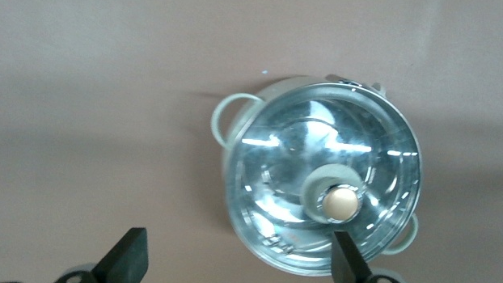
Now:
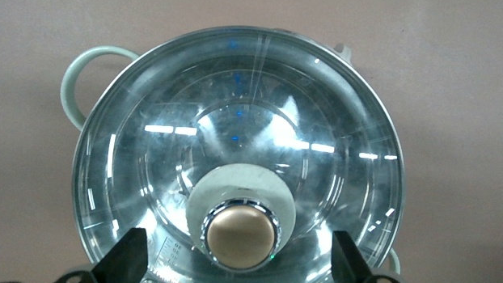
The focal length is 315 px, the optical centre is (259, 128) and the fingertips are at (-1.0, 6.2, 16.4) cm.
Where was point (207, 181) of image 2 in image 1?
[314, 175]
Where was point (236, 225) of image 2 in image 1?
[340, 198]
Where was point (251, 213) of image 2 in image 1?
[347, 191]
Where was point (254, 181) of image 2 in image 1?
[341, 173]
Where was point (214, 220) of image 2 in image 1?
[327, 196]
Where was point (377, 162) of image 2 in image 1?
[401, 155]
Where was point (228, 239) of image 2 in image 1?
[336, 206]
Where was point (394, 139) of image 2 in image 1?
[413, 141]
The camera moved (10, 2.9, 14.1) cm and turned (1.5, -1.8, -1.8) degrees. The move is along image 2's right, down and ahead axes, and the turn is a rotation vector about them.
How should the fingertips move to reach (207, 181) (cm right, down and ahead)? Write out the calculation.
In image 1: (314, 175)
Lens distortion: small
Without the rotation = (314, 175) rotated by (-1.5, 1.8, 1.8) degrees = (323, 186)
Disparity in x = 323 − 207 = 116 px
Pixels from centre = 323 − 259 = 64 px
Depth = (focal length × move right − pixels from centre × move ahead) / disparity = (315 × 10 − 64 × 14.1) / 116 = (3150 − 902.4) / 116 = 2247.6 / 116 = 19.4 cm
Right of the camera = (x − centre x) × depth / focal length = (207 − 259) × 19.4 / 315 = -3.2 cm
Down from the camera = (y − centre y) × depth / focal length = (181 − 128) × 19.4 / 315 = 3.3 cm
Offset = (right, down, depth) − fingertips = (-3.2, 3.3, 19.4) − (-1.0, 6.2, 16.4) = (-2.2, -2.9, 3.0) cm
If I closed now, would that point be between the fingertips? no
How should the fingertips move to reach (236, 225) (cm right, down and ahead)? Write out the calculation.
In image 1: (340, 198)
Lens distortion: small
Without the rotation = (340, 198) rotated by (-1.5, 1.8, 1.8) degrees = (349, 210)
Disparity in x = 349 − 236 = 113 px
Pixels from centre = 349 − 259 = 90 px
Depth = (focal length × move right − pixels from centre × move ahead) / disparity = (315 × 10 − 90 × 14.1) / 113 = (3150 − 1269) / 113 = 1881 / 113 = 16.6 cm
Right of the camera = (x − centre x) × depth / focal length = (236 − 259) × 16.6 / 315 = -1.2 cm
Down from the camera = (y − centre y) × depth / focal length = (225 − 128) × 16.6 / 315 = 5.1 cm
Offset = (right, down, depth) − fingertips = (-1.2, 5.1, 16.6) − (-1.0, 6.2, 16.4) = (-0.2, -1.1, 0.2) cm
If I closed now, would that point be between the fingertips? maybe
